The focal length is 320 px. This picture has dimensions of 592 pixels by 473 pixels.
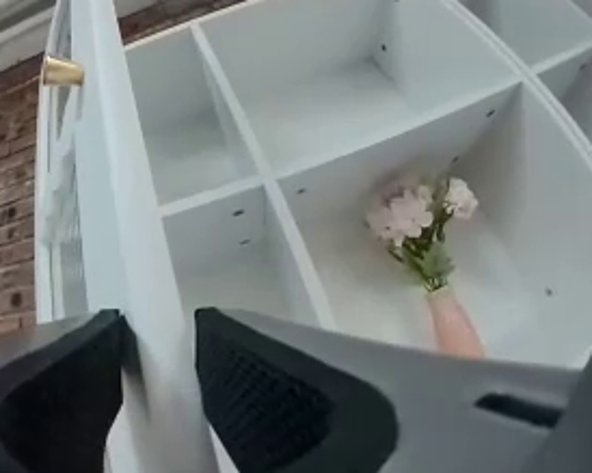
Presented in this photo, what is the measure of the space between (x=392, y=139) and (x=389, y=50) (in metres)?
0.394

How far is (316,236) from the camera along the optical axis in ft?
1.972

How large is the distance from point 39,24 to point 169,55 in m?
0.764

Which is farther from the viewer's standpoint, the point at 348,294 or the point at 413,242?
the point at 348,294

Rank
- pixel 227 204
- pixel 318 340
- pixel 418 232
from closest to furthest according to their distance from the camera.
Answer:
pixel 318 340, pixel 227 204, pixel 418 232

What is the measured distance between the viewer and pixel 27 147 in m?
0.678

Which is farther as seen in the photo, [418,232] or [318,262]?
[318,262]

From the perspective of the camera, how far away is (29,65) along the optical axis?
779mm

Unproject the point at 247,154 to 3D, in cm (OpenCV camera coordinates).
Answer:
(-5.6, -10.0, 39.9)

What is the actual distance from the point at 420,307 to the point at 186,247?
386 mm

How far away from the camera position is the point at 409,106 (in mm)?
691

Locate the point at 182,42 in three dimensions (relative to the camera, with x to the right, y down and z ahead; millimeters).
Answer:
(-168, -321, 456)

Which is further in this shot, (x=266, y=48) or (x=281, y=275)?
(x=266, y=48)

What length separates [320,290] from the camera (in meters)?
0.333

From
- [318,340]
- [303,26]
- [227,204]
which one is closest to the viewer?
[318,340]

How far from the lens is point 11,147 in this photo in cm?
67.3

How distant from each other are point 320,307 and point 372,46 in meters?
0.613

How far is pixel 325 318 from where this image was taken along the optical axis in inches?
12.75

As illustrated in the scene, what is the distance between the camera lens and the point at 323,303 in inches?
12.95

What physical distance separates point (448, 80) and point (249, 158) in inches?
16.46

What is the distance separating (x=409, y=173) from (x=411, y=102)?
261mm

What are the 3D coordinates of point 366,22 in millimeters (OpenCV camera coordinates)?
(173, -414, 611)

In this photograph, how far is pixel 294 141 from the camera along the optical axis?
2.127ft
